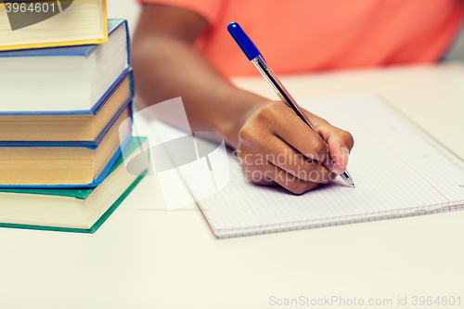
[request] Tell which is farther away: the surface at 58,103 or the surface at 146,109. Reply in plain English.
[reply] Checking the surface at 58,103 against the surface at 146,109, the farther from the camera turns out to be the surface at 146,109.
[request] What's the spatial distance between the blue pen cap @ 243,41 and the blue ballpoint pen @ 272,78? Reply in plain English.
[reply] The 3D distance between the blue pen cap @ 243,41 and the blue ballpoint pen @ 272,78 comes to 3.1 cm.
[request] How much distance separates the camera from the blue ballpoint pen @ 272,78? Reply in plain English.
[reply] The blue ballpoint pen @ 272,78 has a depth from the camera of 41.9 cm.
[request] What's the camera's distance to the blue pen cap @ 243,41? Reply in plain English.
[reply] The depth at the blue pen cap @ 243,41 is 40.8 cm.
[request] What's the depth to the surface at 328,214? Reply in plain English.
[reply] The distance between the lens and the surface at 328,214 is 39.9 cm.
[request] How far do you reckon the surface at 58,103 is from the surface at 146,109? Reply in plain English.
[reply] The surface at 58,103 and the surface at 146,109 sit about 19.9 cm from each other.
